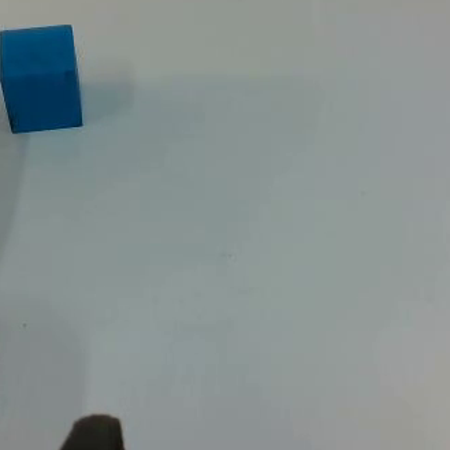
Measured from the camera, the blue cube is 54.5 cm away.
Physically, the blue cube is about 6.8 cm in length.
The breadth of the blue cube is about 4.8 cm.
